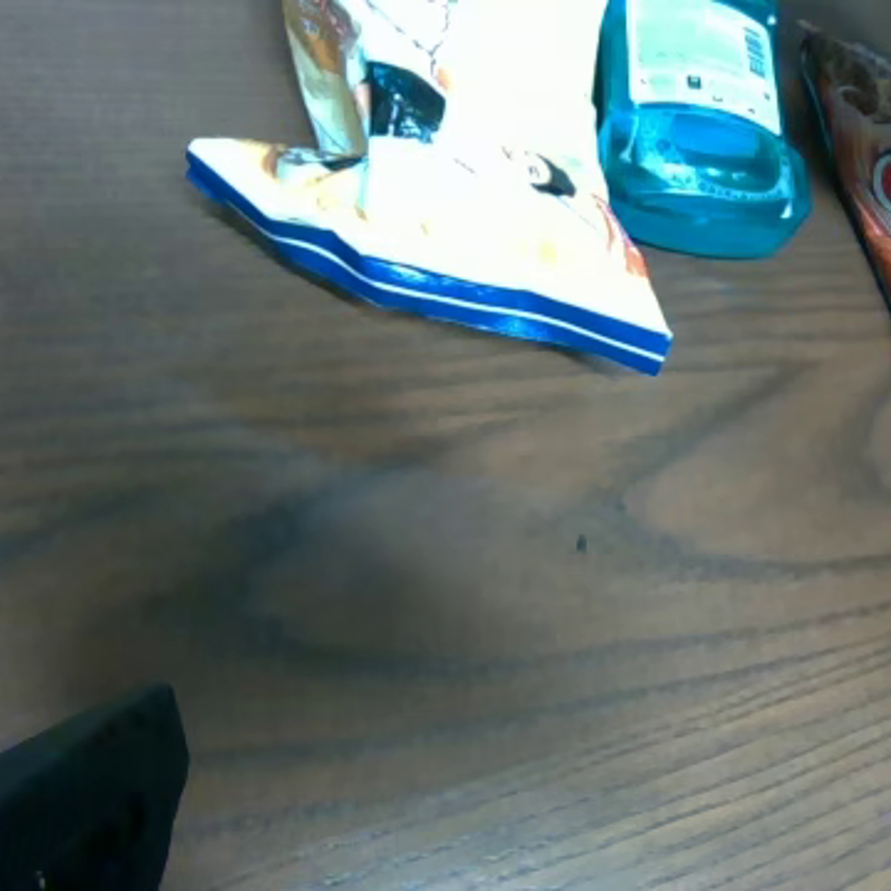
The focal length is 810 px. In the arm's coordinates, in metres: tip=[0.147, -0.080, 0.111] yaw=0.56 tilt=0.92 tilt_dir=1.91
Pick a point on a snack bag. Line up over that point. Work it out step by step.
Snack bag: pixel (444, 211)
Going straight down, the gripper lands at: (419, 777)
Offset right in the picture ≈ -0.011 m (measured parallel to the ground, though from here the point appears right of the landing spot)
Offset up in the picture ≈ 0.140 m
Picture right, in the arm's axes = (cos(yaw), sin(yaw)) = (cos(0.56), sin(0.56)) = (0.847, 0.531)
Picture up, in the arm's axes = (-sin(yaw), cos(yaw)) = (-0.531, 0.847)
Move = offset right · picture right + offset up · picture up = -0.011 · (0.847, 0.531) + 0.140 · (-0.531, 0.847) = (-0.084, 0.113) m
New position = tip + move = (0.147, -0.080) + (-0.084, 0.113) = (0.063, 0.033) m
Distance to move = √((-0.084)² + 0.113²) = 0.141 m
Already lined up (within 0.02 m)? 0.141 ≥ 0.02, so no
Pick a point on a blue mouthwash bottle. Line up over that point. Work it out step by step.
Blue mouthwash bottle: pixel (709, 181)
Going straight down, the gripper lands at: (419, 777)
Offset right in the picture ≈ 0.074 m
Offset up in the picture ≈ 0.182 m
Picture right, in the arm's axes = (cos(yaw), sin(yaw)) = (cos(0.56), sin(0.56)) = (0.847, 0.531)
Picture up, in the arm's axes = (-sin(yaw), cos(yaw)) = (-0.531, 0.847)
Move = offset right · picture right + offset up · picture up = 0.074 · (0.847, 0.531) + 0.182 · (-0.531, 0.847) = (-0.034, 0.193) m
New position = tip + move = (0.147, -0.080) + (-0.034, 0.193) = (0.113, 0.113) m
Distance to move = √((-0.034)² + 0.193²) = 0.196 m
Already lined up (within 0.02 m)? 0.196 ≥ 0.02, so no
